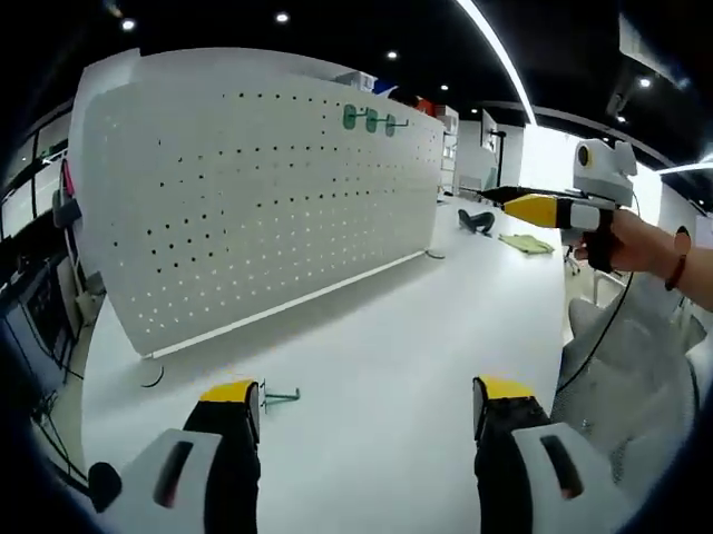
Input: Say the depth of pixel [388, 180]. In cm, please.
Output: 44.5cm
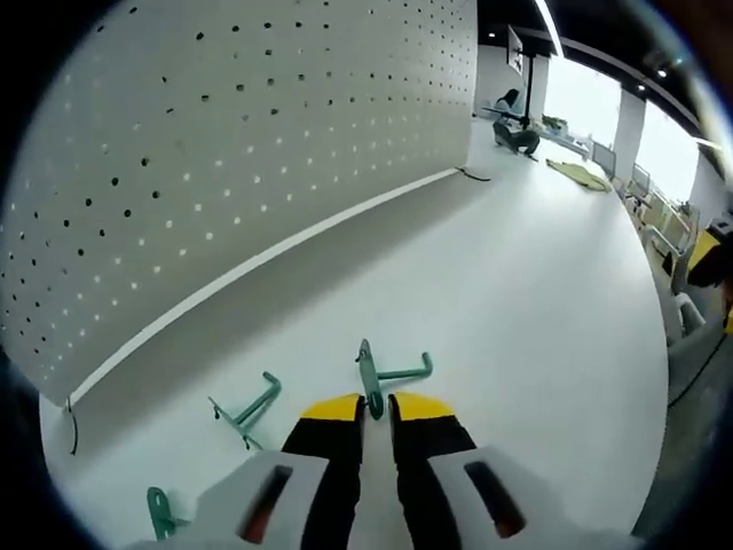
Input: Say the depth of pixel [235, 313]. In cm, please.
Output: 16.6cm
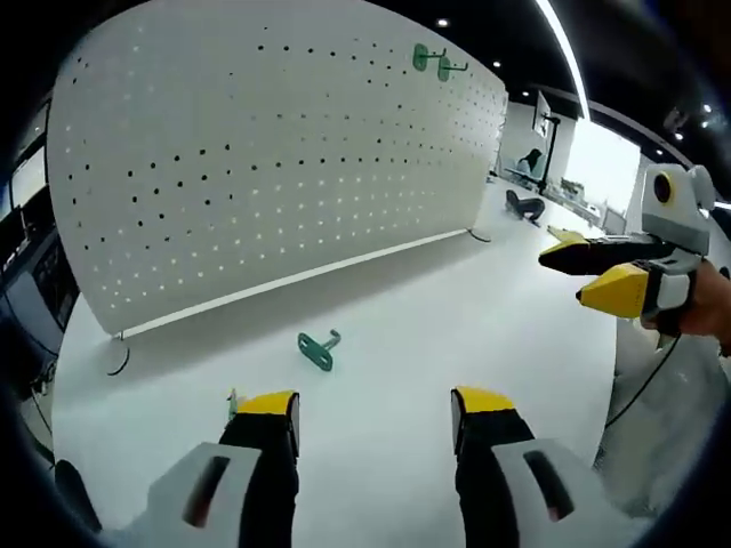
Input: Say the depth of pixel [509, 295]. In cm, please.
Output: 33.8cm
